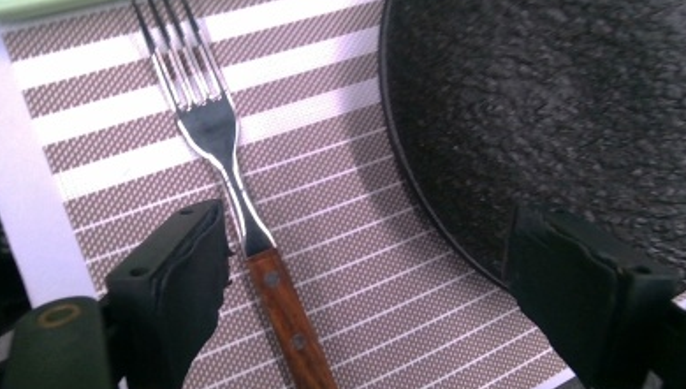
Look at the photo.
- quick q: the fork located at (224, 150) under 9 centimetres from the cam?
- No
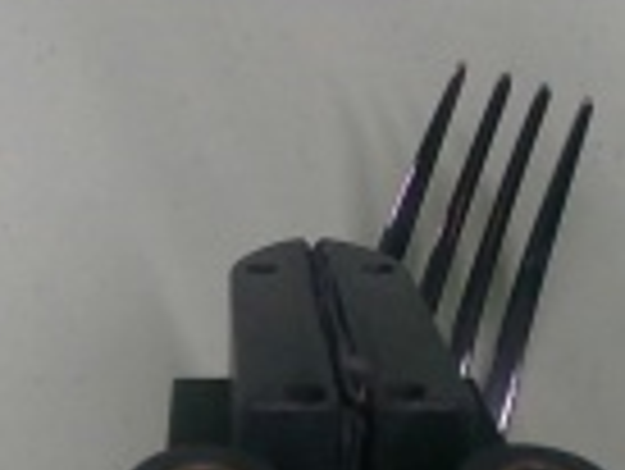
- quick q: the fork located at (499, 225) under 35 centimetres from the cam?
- Yes
